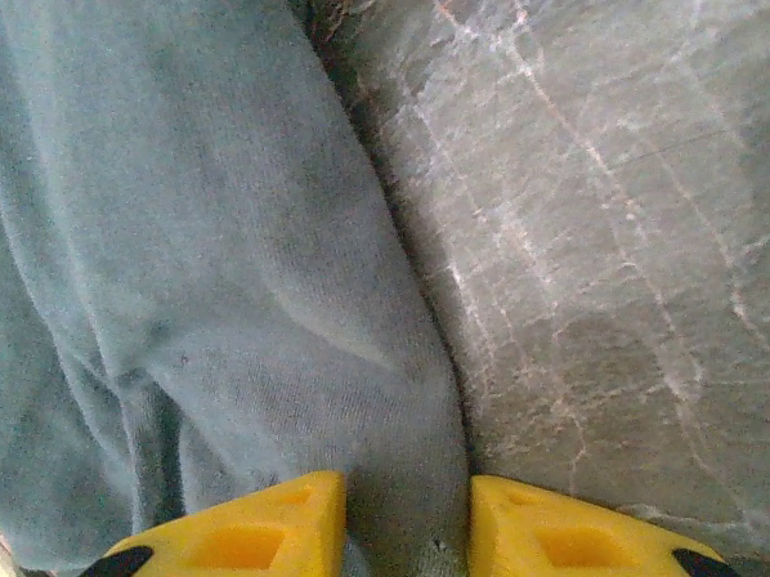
- Camera frame vertical offset sign from the gripper's centerline for the cloth at 215,334: Up.
- the cloth at 215,334 L/R of the gripper: Left.
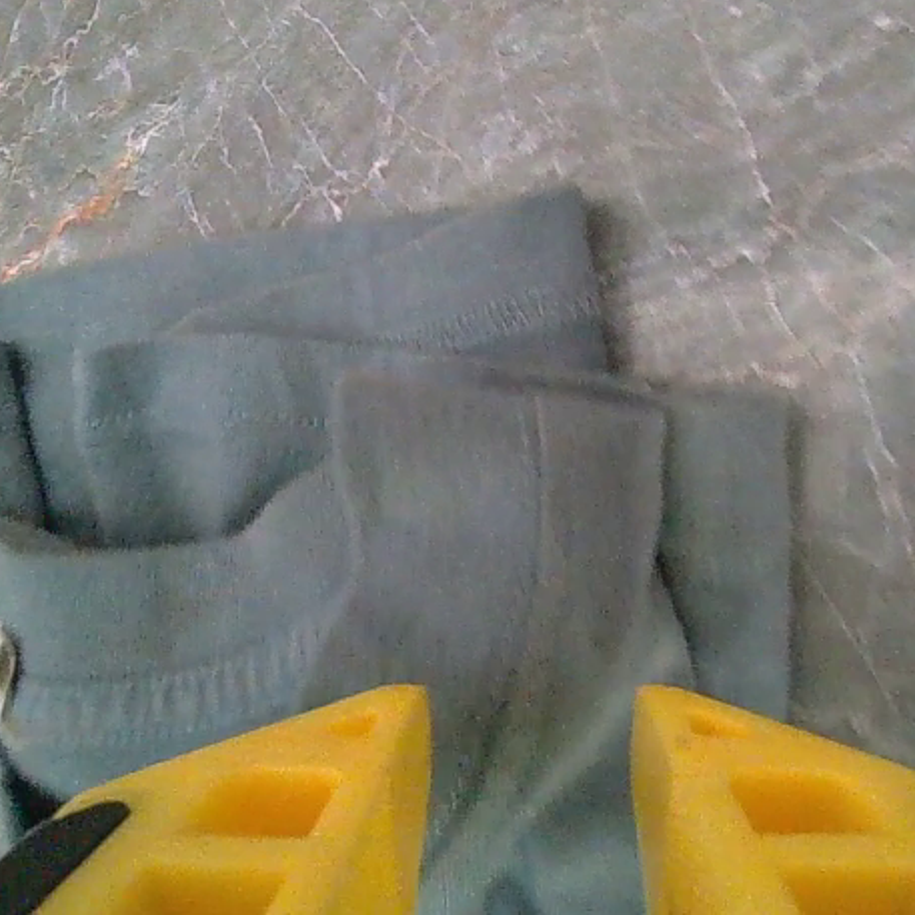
- the cloth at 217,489 L/R of the gripper: Left.
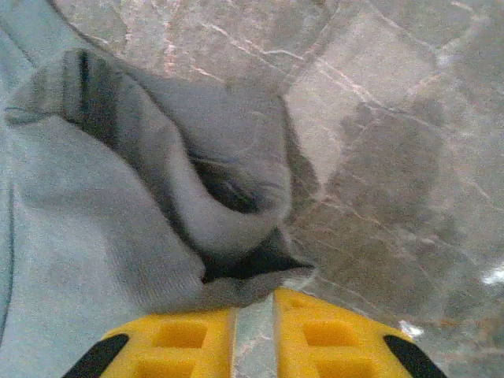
- the cloth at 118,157 L/R of the gripper: Left.
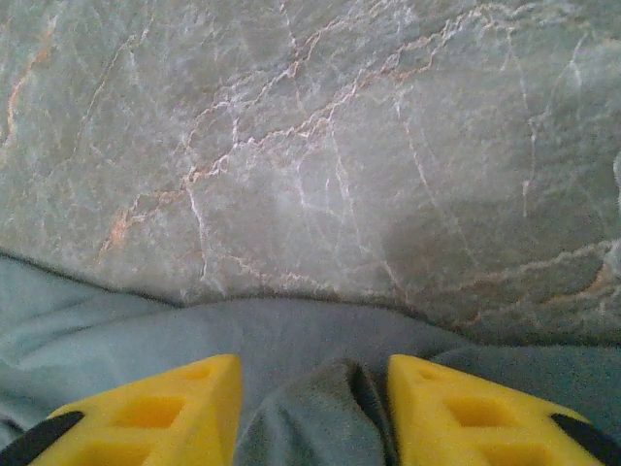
- the cloth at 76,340 L/R of the gripper: Left.
